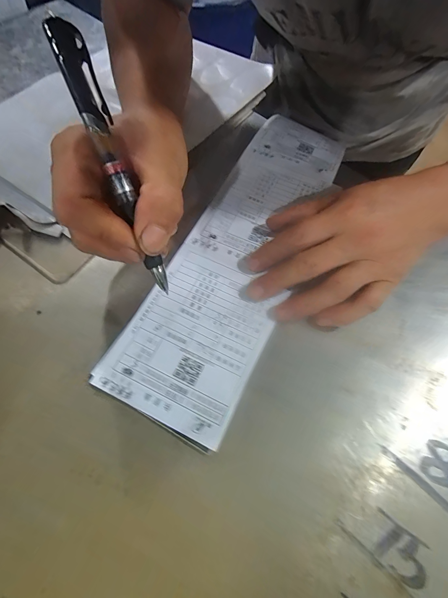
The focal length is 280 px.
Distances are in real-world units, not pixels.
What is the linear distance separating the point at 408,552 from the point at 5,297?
31.1 cm

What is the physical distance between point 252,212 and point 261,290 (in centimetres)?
8.5

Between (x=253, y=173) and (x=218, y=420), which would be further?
(x=253, y=173)

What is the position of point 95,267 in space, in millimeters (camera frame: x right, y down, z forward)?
(-104, -25, 227)

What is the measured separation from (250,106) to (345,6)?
0.11m

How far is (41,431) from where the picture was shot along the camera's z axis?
0.577 ft

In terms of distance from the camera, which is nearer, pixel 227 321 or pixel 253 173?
pixel 227 321

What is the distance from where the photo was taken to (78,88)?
0.461 ft

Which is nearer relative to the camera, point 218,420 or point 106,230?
point 106,230

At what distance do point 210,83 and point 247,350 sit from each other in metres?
0.37

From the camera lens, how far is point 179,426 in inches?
6.93

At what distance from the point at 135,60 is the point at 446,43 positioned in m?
0.26

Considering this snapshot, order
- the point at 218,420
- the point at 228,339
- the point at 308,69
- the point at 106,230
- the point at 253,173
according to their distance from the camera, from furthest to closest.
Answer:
1. the point at 308,69
2. the point at 253,173
3. the point at 228,339
4. the point at 218,420
5. the point at 106,230

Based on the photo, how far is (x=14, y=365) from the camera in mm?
197

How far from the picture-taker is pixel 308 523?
15.8 cm

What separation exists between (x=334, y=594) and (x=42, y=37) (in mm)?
643

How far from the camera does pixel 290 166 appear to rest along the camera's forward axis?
0.911 ft

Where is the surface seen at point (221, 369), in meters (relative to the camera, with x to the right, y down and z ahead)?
(-0.002, 0.048, 0.192)

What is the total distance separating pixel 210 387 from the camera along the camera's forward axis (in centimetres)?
18.8

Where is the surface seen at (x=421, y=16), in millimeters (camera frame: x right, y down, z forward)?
(154, -220, 219)

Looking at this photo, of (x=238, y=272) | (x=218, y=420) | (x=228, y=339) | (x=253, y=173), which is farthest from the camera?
(x=253, y=173)

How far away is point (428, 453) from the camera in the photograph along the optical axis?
17.2 centimetres

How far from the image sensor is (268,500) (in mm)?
167
